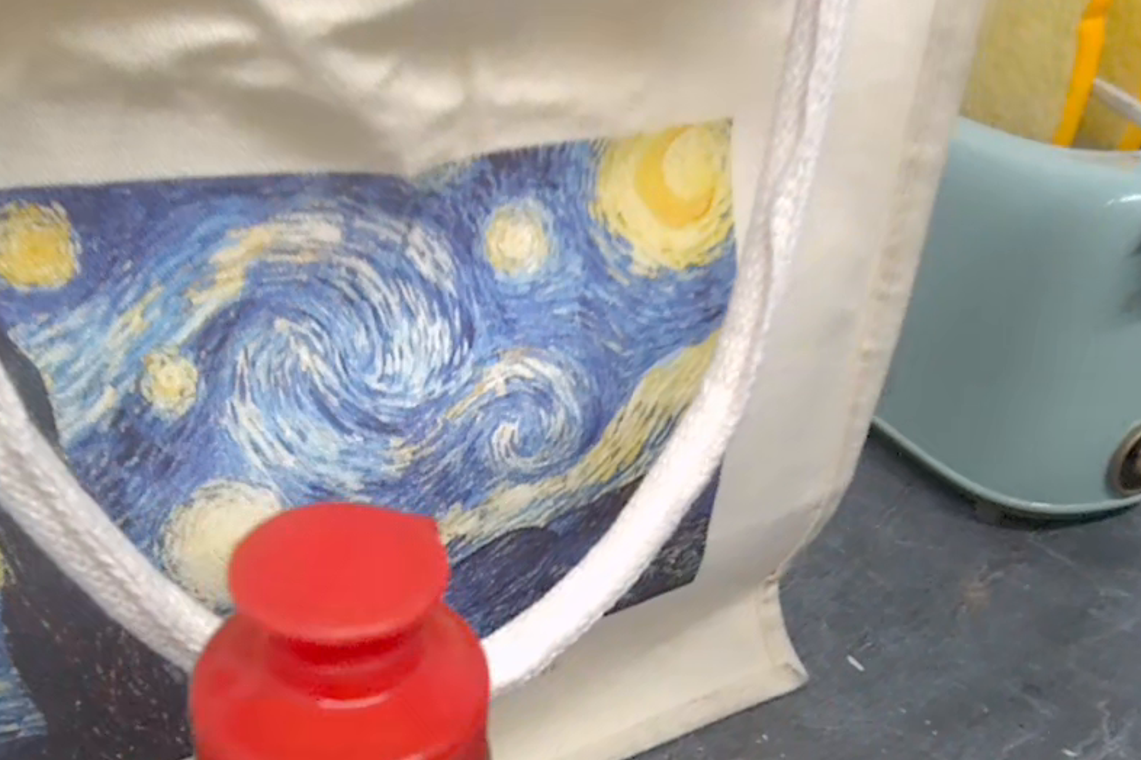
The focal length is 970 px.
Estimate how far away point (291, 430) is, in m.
0.23
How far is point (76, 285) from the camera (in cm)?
19.3
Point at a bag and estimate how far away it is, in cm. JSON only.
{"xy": [411, 48], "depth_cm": 19.9}
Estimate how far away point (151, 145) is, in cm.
18.9
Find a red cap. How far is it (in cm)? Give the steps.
Position in the image: (343, 689)
Opposite edges: (190, 688), (488, 688)
Size in the image = 488 - 190 = 298 px
Physical size ≈ 2.8 cm
Depth = focal length × physical size / size in the image = 970 × 2.8 / 298 = 9.1 cm
